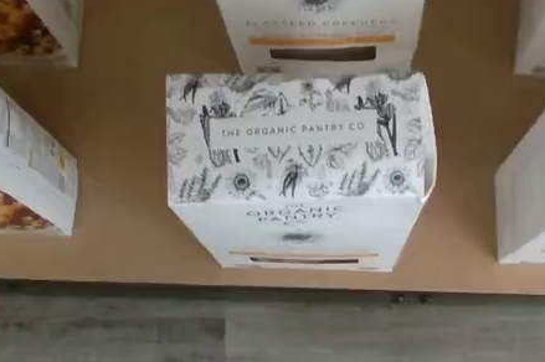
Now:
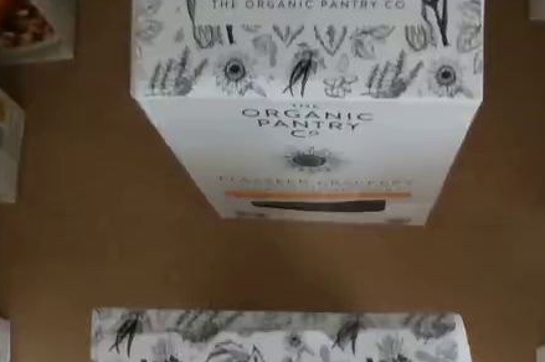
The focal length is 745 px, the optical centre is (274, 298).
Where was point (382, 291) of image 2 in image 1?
hidden
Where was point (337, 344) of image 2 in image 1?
[337, 87]
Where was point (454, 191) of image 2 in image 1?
[432, 51]
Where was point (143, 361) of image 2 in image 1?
[203, 106]
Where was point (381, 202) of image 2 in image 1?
[372, 49]
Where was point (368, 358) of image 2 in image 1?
[358, 96]
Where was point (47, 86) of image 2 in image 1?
out of view
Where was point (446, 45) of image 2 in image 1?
out of view
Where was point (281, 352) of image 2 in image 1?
[298, 95]
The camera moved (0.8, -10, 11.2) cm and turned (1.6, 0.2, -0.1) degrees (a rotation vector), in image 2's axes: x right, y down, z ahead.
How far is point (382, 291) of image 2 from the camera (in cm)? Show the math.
Same point in image 1: hidden, so can't triangulate
Estimated depth ≈ 42.5 cm
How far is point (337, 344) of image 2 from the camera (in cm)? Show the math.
Same point in image 1: (337, 87)
Lens distortion: small
Corrected for the turn = (337, 87) rotated by (-1.6, -0.2, 0.1) degrees = (334, 109)
Shift in y = 109 − 344 = -235 px
Pixels from centre = 109 − 298 = -189 px
Depth = (focal length × move down − pixels from centre × move ahead) / shift = (745 × (-10) − (-189) × 11.2) / (-235) = (-7450 − (-2116.8)) / (-235) = -5333.2 / (-235) = 22.7 cm
